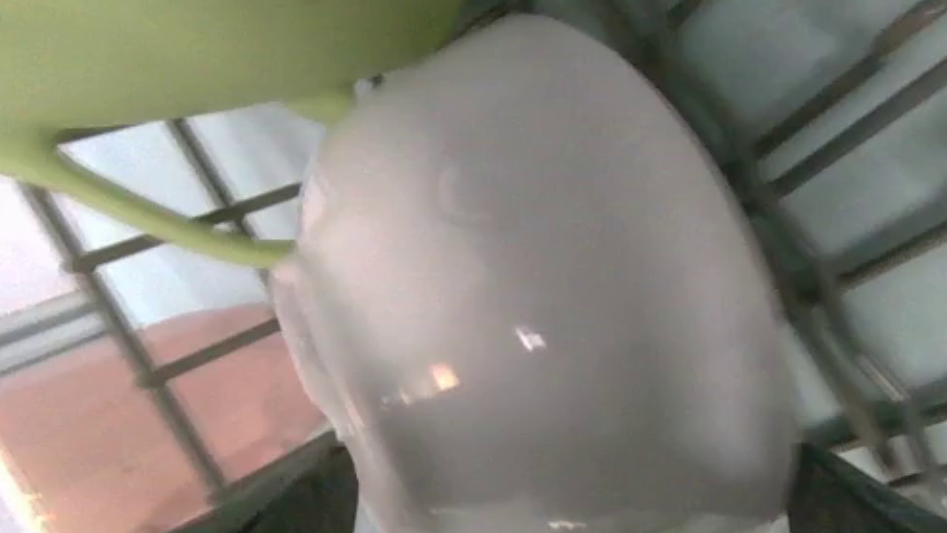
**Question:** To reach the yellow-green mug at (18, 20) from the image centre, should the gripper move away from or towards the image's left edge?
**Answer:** towards

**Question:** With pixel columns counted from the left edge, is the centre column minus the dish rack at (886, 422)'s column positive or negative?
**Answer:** negative

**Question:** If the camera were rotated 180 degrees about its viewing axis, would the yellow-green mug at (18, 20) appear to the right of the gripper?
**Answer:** yes

